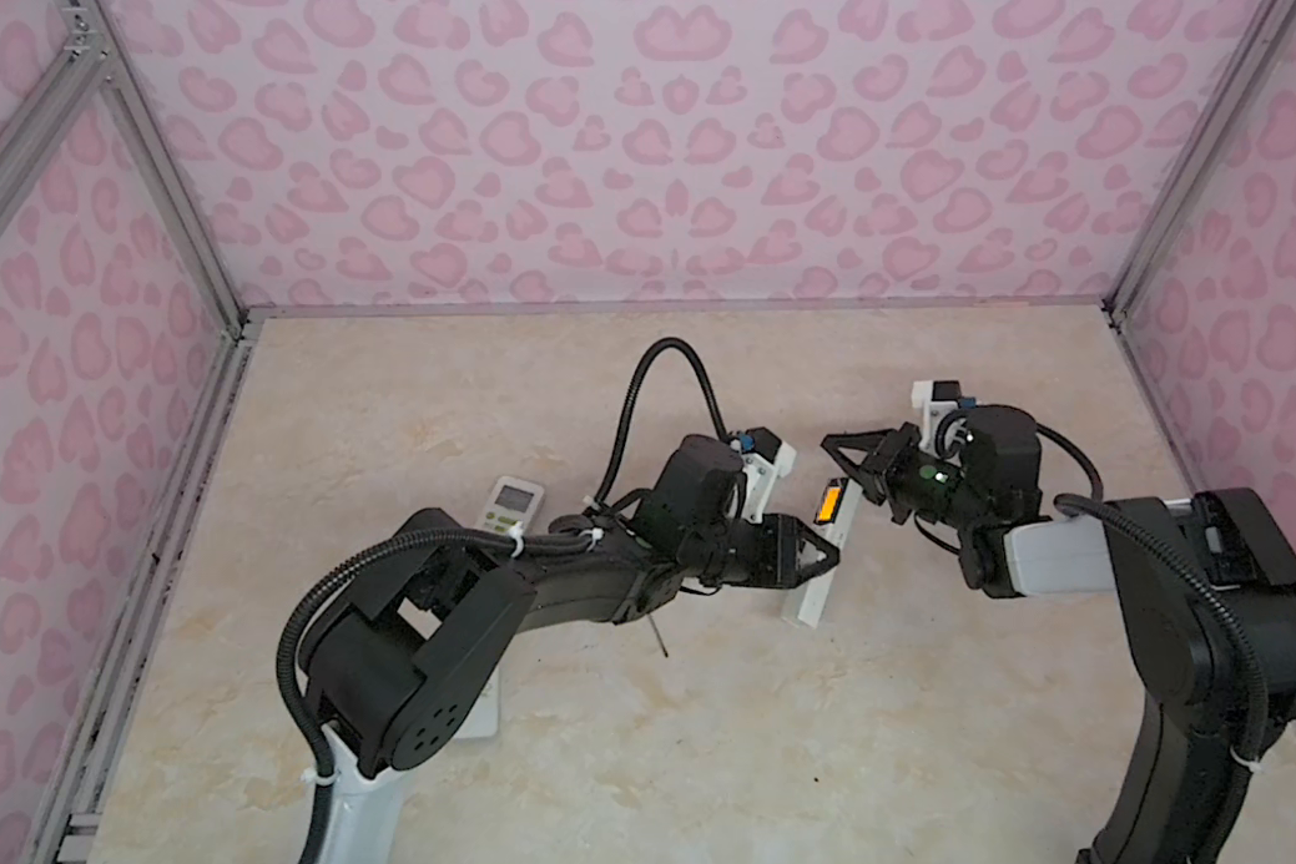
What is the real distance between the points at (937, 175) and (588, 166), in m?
0.417
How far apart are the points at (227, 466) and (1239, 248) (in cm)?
118.2
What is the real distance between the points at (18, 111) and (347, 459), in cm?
46.7
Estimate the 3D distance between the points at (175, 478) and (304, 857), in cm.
64.5
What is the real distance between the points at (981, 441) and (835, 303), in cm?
46.7
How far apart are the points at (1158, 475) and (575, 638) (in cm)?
69.1
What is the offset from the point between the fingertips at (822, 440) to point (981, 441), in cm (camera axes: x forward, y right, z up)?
-16.9, 10.3, 0.8
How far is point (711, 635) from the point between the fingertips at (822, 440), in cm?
23.2
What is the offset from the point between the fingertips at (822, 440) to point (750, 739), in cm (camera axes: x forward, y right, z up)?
-10.8, -9.0, -27.5
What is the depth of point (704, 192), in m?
1.133
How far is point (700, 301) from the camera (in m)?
1.259
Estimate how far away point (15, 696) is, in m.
0.850
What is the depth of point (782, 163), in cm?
110.4
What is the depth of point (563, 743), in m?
0.872
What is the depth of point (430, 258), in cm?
119.9
